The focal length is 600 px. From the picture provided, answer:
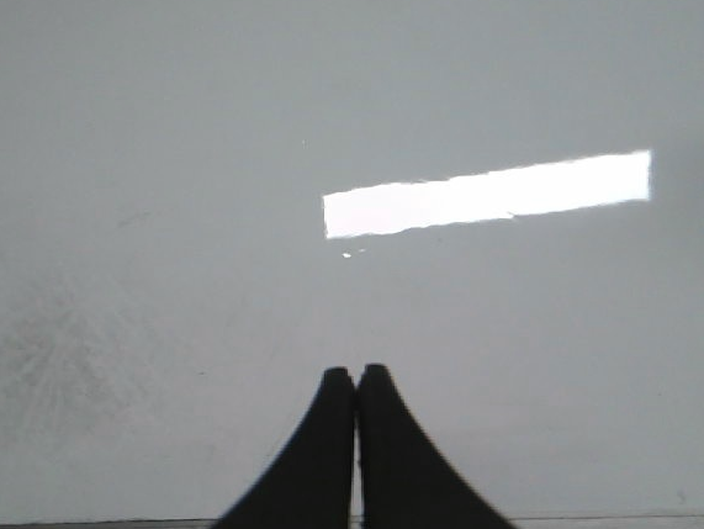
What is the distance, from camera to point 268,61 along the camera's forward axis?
38.0 cm

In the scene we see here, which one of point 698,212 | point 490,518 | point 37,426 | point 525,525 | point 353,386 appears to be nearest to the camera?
point 490,518

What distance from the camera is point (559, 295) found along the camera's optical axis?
29.6cm

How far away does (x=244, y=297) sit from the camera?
0.329 metres

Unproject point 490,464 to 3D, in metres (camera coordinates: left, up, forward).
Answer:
(-0.062, -0.090, 0.276)

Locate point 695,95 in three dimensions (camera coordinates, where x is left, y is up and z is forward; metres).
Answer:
(-0.181, 0.089, 0.317)

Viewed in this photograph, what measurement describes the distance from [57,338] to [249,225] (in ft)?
0.409

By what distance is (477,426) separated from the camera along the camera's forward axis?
283 millimetres

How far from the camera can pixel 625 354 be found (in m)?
0.280

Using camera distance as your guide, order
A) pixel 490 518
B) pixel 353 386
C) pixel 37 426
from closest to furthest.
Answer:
pixel 490 518, pixel 353 386, pixel 37 426

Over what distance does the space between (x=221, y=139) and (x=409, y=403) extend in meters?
0.194

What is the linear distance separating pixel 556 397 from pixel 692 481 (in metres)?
0.062

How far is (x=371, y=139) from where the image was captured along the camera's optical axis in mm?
347

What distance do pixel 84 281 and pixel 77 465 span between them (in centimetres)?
10.1

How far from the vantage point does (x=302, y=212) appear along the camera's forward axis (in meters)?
0.340

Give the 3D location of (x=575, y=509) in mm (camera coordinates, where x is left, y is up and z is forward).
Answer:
(-95, -105, 263)

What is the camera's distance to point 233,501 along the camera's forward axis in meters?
0.293

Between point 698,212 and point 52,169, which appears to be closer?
point 698,212

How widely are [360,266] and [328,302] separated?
0.084 ft

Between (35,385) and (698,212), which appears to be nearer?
(698,212)

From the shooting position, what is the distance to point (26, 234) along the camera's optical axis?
14.67 inches

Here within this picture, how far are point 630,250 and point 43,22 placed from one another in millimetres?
416

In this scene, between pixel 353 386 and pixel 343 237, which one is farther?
pixel 343 237
